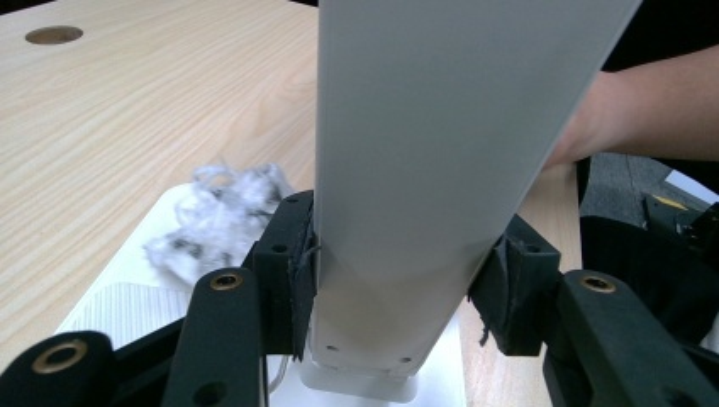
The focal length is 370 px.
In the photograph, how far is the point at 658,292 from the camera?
0.30m

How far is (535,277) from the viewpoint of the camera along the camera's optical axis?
76 millimetres

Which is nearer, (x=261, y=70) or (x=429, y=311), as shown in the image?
(x=429, y=311)

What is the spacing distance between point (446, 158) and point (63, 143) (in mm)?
298

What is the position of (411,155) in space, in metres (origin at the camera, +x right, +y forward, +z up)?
(0.009, 0.066, 0.009)

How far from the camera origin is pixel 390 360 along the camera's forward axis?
0.13 meters

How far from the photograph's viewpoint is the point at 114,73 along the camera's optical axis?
0.33m

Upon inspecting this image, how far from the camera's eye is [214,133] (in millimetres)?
283

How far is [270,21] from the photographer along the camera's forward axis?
0.46 meters

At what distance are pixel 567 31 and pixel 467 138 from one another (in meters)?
0.02

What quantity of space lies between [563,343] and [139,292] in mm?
189

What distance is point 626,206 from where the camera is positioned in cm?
142.7

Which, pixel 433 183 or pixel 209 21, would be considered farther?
pixel 209 21

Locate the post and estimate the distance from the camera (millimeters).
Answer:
(424, 170), 68 millimeters

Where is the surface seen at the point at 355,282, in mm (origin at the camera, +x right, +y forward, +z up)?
(-1, 93, -20)

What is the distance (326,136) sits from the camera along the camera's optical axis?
66 millimetres

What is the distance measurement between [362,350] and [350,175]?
0.256 ft

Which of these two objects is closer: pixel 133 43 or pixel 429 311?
pixel 429 311
